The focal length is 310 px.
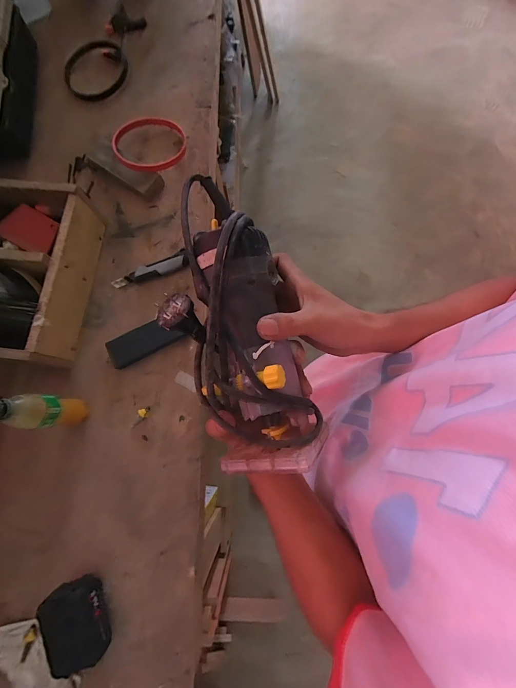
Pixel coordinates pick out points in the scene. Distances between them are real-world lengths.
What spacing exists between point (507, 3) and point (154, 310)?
2725 millimetres

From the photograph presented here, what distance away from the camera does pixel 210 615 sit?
858mm

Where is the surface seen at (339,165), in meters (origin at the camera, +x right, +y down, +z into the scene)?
(0.436, -0.950, 1.630)

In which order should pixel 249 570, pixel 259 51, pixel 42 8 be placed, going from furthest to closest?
pixel 259 51 > pixel 249 570 > pixel 42 8

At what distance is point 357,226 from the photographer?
1544 mm

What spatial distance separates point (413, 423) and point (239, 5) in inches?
71.42

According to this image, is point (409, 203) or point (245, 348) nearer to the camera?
point (245, 348)

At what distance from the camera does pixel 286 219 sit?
155.1 cm

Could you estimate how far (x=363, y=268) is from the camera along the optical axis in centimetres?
147.7

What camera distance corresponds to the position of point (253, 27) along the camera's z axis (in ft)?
4.425

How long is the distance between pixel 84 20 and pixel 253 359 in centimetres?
106.4

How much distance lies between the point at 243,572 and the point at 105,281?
1.225m

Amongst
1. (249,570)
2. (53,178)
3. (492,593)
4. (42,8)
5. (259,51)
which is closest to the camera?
(492,593)

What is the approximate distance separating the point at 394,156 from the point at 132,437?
1.839 m

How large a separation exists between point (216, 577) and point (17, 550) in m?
0.724

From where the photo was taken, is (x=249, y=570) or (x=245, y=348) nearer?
(x=245, y=348)

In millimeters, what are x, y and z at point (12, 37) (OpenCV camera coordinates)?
(-553, -691, 688)

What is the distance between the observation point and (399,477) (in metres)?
0.242

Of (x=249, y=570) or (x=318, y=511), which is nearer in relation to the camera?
(x=318, y=511)

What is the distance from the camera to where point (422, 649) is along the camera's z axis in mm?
170

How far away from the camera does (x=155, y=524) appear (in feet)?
1.796

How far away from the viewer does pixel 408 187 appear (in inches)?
62.01

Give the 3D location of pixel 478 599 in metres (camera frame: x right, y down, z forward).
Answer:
(0.112, 0.130, 0.155)
